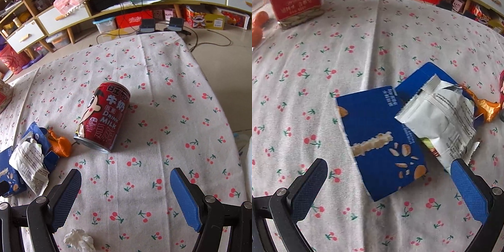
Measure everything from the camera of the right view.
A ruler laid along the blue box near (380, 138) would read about 8.5 cm.
